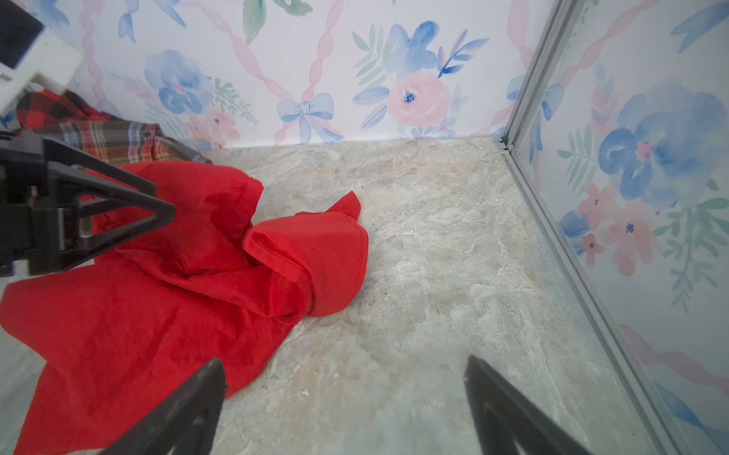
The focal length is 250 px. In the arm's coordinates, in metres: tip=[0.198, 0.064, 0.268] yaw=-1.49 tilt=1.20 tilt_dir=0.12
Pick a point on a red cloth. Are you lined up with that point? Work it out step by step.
Red cloth: pixel (206, 289)
Spot straight below the gripper: (366, 437)
Gap right in the image ≈ -0.194 m
Gap up in the image ≈ 0.138 m
Image right, in the arm's axes = (cos(yaw), sin(yaw)) = (cos(-1.49), sin(-1.49)) = (0.081, -0.997)
Image up, in the arm's axes = (-sin(yaw), cos(yaw)) = (0.997, 0.081)
Move = gap right × image right + gap up × image up = -0.194 × (0.081, -0.997) + 0.138 × (0.997, 0.081) = (0.122, 0.205) m
Goal = tip + move = (0.198, 0.064) + (0.122, 0.205) = (0.320, 0.269) m
Length of the move = √(0.122² + 0.205²) = 0.239 m
Lined up (within 0.02 m)? 0.239 ≥ 0.02, so no
